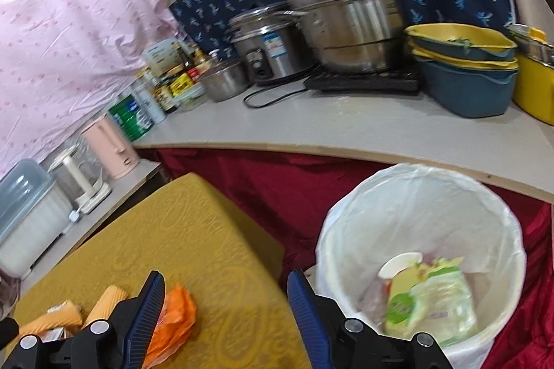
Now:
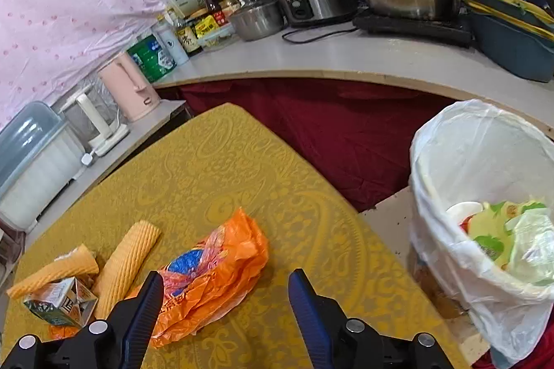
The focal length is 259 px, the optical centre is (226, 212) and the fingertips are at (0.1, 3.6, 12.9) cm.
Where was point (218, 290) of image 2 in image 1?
[161, 342]
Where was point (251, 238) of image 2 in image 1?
[183, 306]
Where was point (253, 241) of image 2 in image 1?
[183, 310]
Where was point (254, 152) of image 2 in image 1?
[201, 228]
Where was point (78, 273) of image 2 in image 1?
[66, 324]
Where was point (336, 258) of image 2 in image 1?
[244, 322]
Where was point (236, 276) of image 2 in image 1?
[171, 334]
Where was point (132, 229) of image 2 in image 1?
[108, 289]
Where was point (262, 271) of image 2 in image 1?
[191, 330]
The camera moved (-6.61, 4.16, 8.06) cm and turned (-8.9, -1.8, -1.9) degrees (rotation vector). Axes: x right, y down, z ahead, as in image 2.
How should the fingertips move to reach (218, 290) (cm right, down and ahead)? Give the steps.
Same point in image 1: (161, 342)
Lens distortion: too large to triangulate
Estimated depth ≈ 20.9 cm
Right of the camera ≈ -0.7 cm
Down from the camera ≈ 6.6 cm
From the fingertips = (right, down, depth) − fingertips = (-0.7, 6.6, 20.9) − (0.1, 3.6, 12.9) = (-0.8, 3.0, 8.0) cm
Would the fingertips close on that exact spot? no
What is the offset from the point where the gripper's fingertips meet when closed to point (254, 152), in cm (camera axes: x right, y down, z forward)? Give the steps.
Same point in image 1: (201, 228)
Lens distortion: small
With the camera's turn undone = (201, 228) rotated by (8.9, 1.8, 1.9) degrees = (209, 187)
Parallax in x = 209 − 254 = -45 px
Pixels from centre = 209 − 226 = -17 px
Depth = (focal length × move right − pixels from centre × move ahead) ÷ parallax = (259 × (-6.61) − (-17) × 8.06) ÷ (-45) = (-1711.99 − (-137.02)) ÷ (-45) = -1574.97 ÷ (-45) = 35.0 cm
Right of the camera ≈ 3.9 cm
Down from the camera ≈ -8.3 cm
From the fingertips = (right, down, depth) − fingertips = (3.9, -8.3, 35.0) − (0.1, 3.6, 12.9) = (3.8, -11.9, 22.1) cm
Would the fingertips close on that exact spot? no
